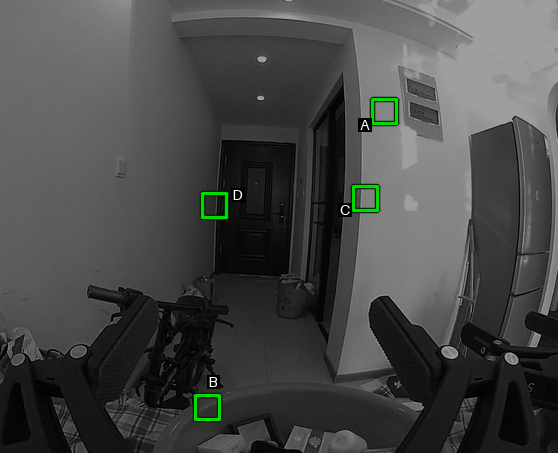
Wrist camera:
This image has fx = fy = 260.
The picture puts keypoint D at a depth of 388 centimetres.
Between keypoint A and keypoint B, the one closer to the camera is keypoint B.
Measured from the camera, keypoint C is 141 centimetres away.
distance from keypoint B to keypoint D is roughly 376 centimetres
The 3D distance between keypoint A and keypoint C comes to 57 centimetres.
